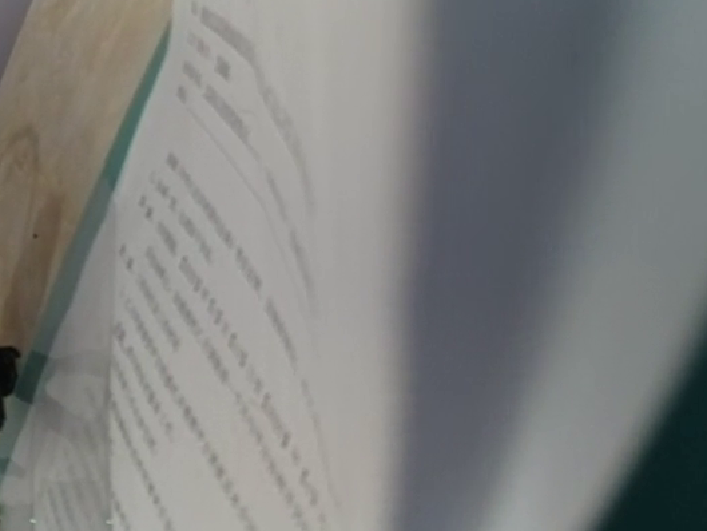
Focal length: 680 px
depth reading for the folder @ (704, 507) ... 0.075 m
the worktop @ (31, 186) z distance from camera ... 0.309 m
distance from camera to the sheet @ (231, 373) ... 0.151 m
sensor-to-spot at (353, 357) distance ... 0.126 m
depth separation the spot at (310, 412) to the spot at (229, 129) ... 0.044 m
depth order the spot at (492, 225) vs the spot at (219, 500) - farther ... the spot at (219, 500)
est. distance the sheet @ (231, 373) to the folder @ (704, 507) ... 0.104 m
